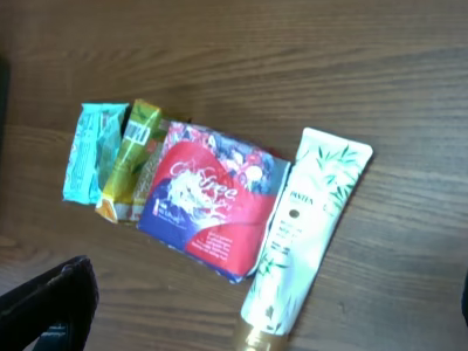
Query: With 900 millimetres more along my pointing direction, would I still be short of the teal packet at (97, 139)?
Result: No
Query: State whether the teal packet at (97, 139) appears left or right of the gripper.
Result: left
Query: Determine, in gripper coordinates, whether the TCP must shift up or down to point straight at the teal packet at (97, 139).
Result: Down
